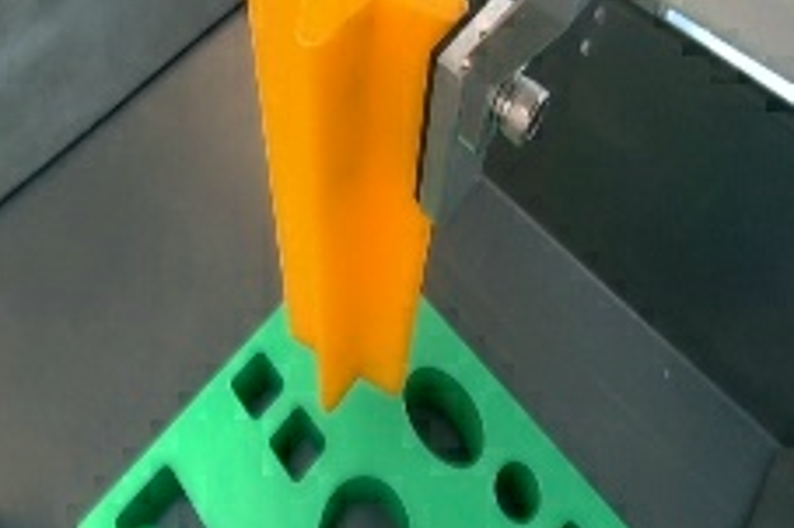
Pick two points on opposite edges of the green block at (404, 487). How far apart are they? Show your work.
Actual span ≈ 27.1 cm
Endpoints: (113, 487), (589, 487)
Span in the image = 589 − 113 = 476 px
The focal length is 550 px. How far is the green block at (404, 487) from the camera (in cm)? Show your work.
Distance = focal length × actual span ÷ span in the image = 550 × 27.1 ÷ 476 = 31.3 cm
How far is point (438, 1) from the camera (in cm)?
11.0
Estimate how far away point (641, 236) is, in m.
0.369
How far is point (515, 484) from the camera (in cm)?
33.0
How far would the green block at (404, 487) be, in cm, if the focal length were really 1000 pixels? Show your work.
Distance = focal length × actual span ÷ span in the image = 1000 × 27.1 ÷ 476 = 56.9 cm
